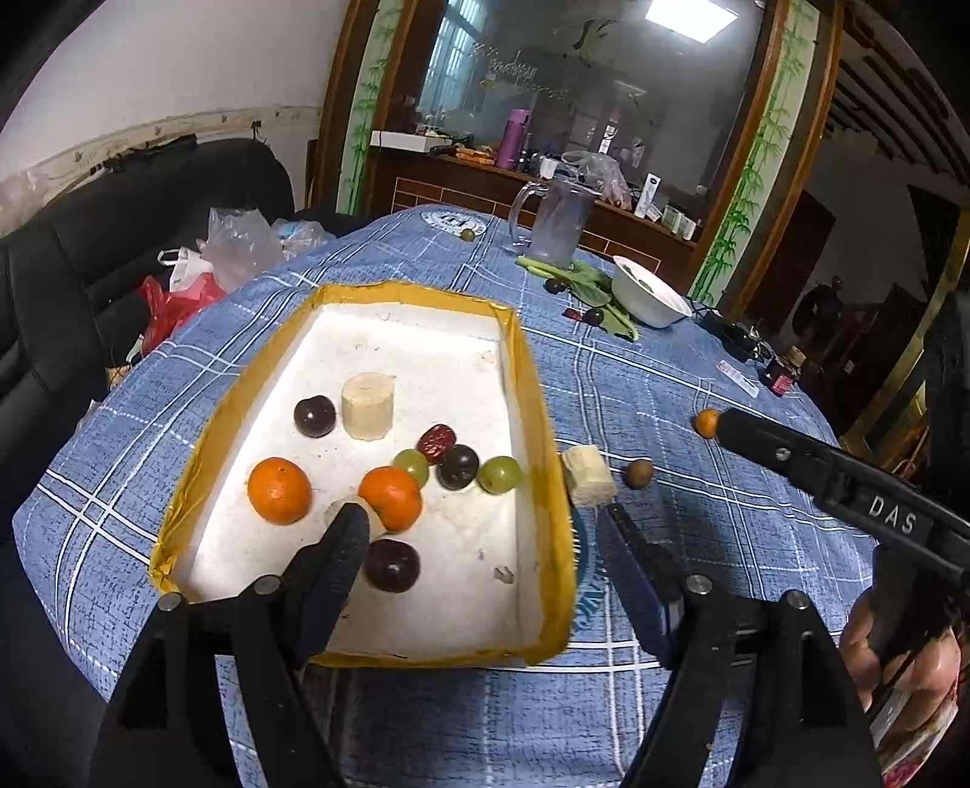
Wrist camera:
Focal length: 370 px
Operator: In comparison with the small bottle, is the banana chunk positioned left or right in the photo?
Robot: left
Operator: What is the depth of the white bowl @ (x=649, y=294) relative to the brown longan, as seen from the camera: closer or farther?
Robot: farther
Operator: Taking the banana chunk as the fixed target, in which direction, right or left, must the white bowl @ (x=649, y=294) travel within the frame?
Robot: left
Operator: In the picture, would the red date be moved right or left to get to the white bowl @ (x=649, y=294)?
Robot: right
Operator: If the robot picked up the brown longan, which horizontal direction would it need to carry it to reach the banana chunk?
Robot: left
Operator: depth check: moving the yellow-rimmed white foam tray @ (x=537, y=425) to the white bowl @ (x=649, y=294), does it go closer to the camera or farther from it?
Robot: farther
